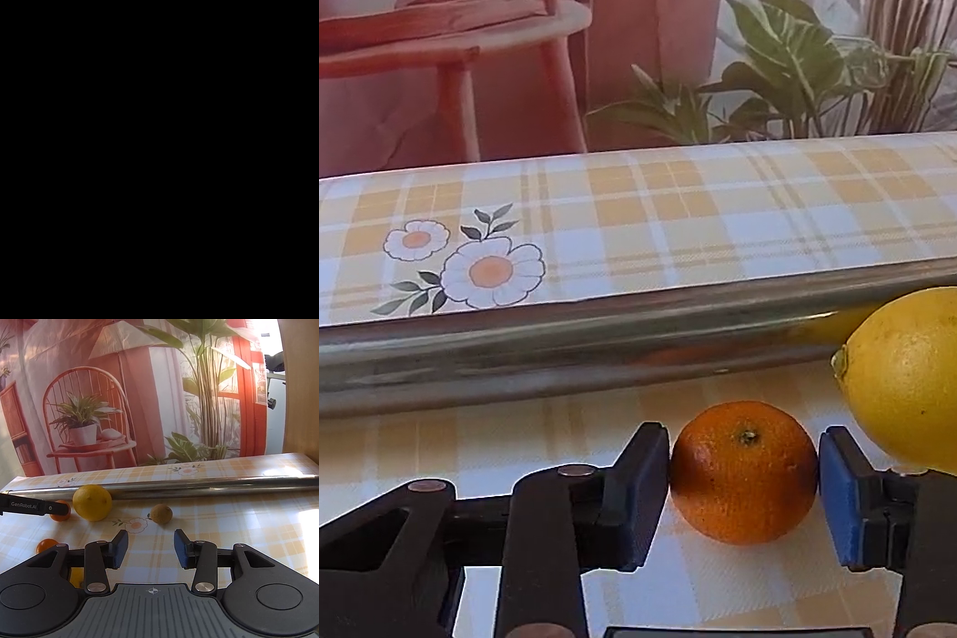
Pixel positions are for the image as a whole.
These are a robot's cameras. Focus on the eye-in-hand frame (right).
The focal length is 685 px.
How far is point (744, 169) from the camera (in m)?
0.312
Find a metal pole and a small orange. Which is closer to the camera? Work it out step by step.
Metal pole: pixel (478, 360), depth ≈ 18.0 cm
Small orange: pixel (742, 472), depth ≈ 14.1 cm
Compare the depths: 14.1 < 18.0
Answer: small orange
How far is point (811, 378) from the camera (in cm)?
21.5
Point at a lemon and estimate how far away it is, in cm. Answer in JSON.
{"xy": [951, 378], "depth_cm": 16.4}
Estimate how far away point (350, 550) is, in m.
0.075
